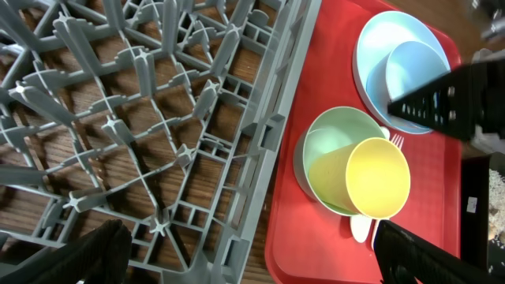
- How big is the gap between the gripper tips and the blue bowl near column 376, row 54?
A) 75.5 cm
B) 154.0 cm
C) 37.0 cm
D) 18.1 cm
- C
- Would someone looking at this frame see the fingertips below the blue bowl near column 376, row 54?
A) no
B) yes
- B
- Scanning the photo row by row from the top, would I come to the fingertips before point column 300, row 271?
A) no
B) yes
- B
